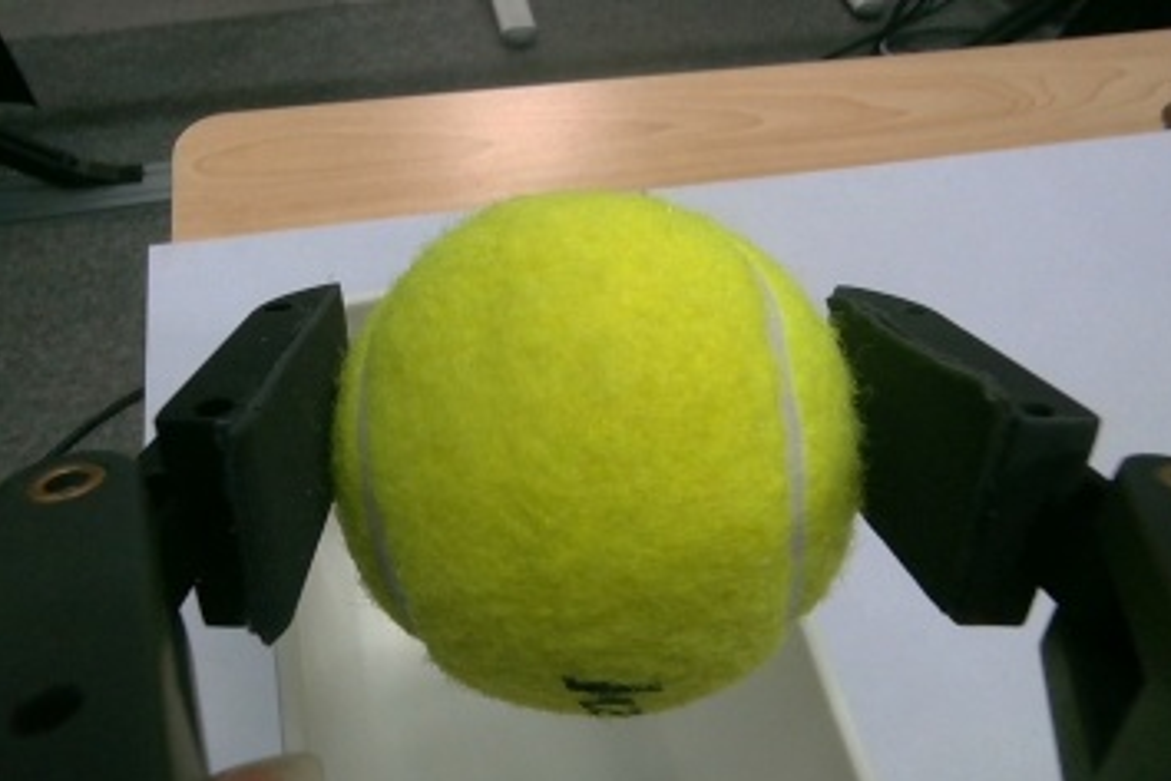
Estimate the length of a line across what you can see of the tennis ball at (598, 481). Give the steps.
Actual size ≈ 5.3 cm
Edge pixels: (598, 193), (598, 713)
Apparent size = 713 - 193 = 520 px
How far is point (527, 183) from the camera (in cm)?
34.8
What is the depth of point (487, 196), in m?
0.342
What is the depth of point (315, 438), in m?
0.091
